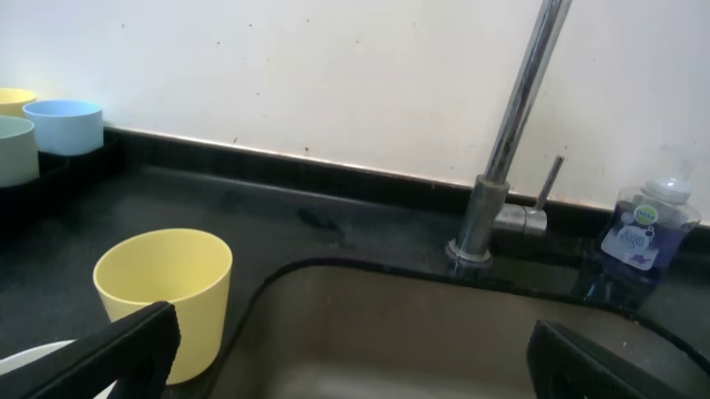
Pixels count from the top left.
Which would a lidar pulse from the camera bounce back from later: the soap bottle @ <655, 217> or the cup @ <169, 265>? Return JSON.
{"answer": "the soap bottle"}
If the soap bottle @ <655, 217> were moved slightly leftward in the frame, would it get farther from the cup @ <169, 265> in the image? Return JSON.
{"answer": "no"}
Compared with the spot now at the image centre, does the cup @ <169, 265> slip out of the picture later or earlier when the camera turns right? Return JSON.
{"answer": "earlier"}
If you stood behind the lens, would the soap bottle @ <655, 217> be on your right compared to the faucet @ <492, 214>? Return JSON.
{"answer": "yes"}
